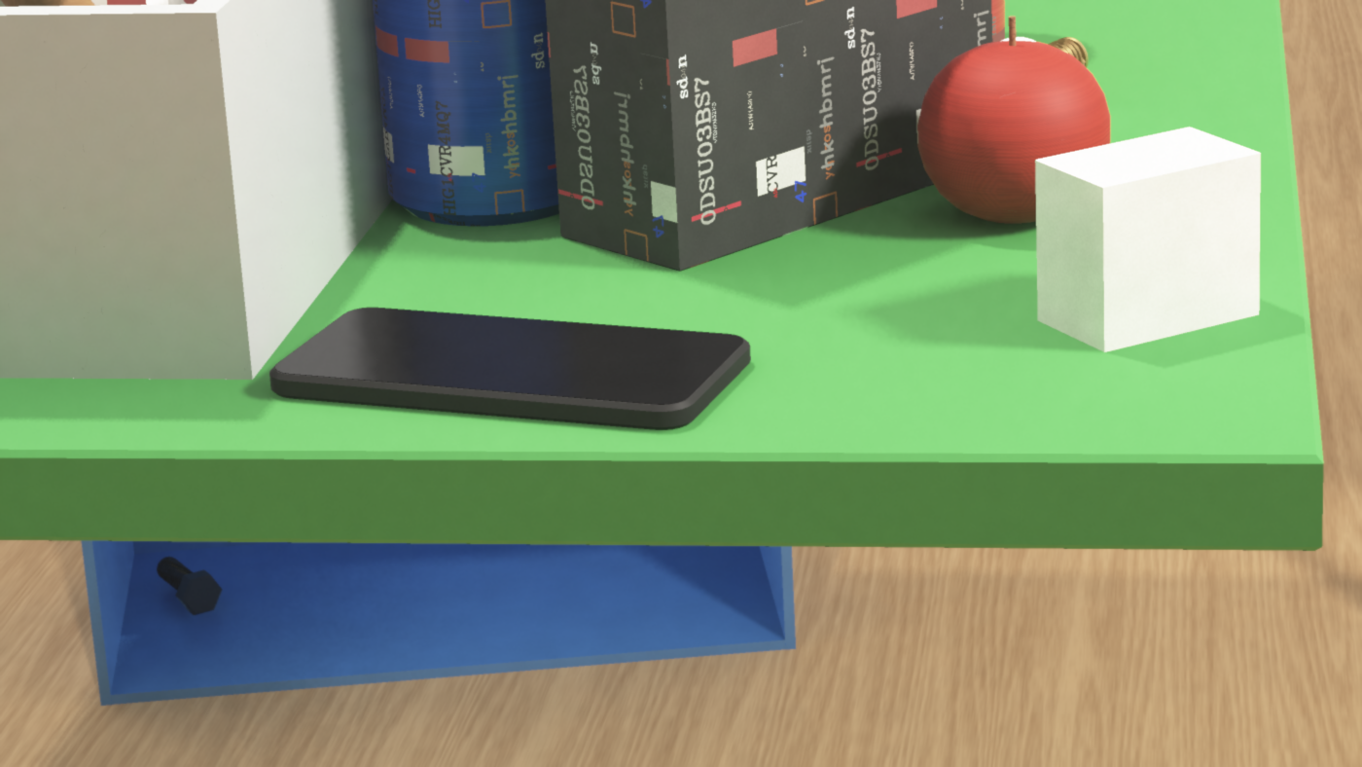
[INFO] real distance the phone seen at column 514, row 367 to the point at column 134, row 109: 0.143 metres
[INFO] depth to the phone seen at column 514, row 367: 1.065 metres
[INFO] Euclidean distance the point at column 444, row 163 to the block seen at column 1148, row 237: 0.277 metres
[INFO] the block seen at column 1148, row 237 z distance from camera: 1.071 metres
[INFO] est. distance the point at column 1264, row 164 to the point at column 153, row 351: 0.421 metres
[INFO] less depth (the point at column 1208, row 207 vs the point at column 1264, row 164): The point at column 1208, row 207
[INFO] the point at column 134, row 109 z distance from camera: 1.065 metres
